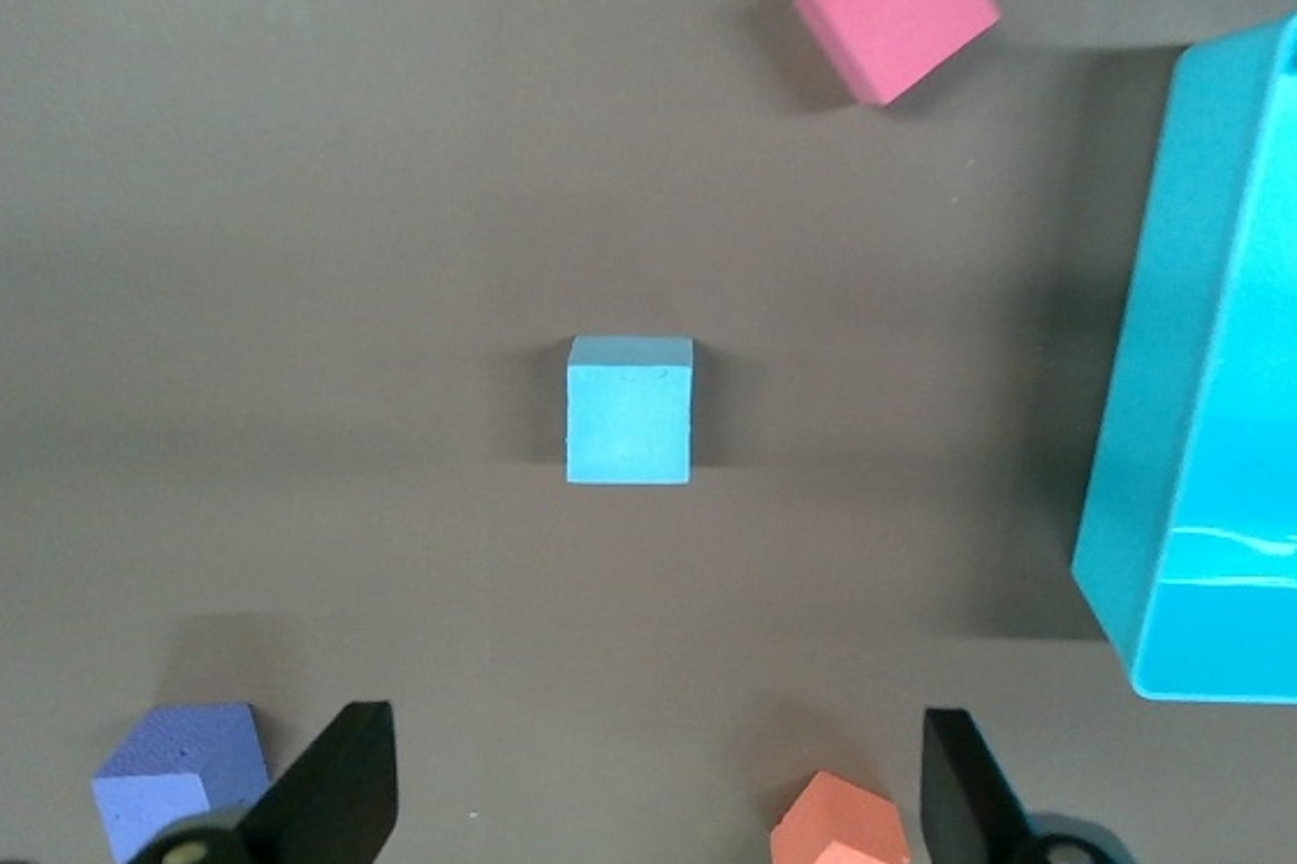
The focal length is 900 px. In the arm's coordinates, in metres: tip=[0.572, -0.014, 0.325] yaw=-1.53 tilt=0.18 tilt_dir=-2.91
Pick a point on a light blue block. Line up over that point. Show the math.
Light blue block: at (631, 385)
Where the gripper would land: (676, 357)
Offset right in the image ~ -0.022 m
Offset up in the image ~ -0.010 m
Image right, in the arm's axes = (cos(yaw), sin(yaw)) = (cos(-1.53), sin(-1.53)) = (0.041, -0.999)
Image up, in the arm's axes = (-sin(yaw), cos(yaw)) = (0.999, 0.041)
Move = offset right * image right + offset up * image up = -0.022 * (0.041, -0.999) + (-0.010) * (0.999, 0.041) = (-0.011, 0.022) m
New position = tip + move = (0.572, -0.014) + (-0.011, 0.022) = (0.561, 0.008) m
Distance to move = sqrt((-0.011)**2 + 0.022**2) = 0.025 m
Already lined up (within 0.02 m)? 0.025 >= 0.02, so no
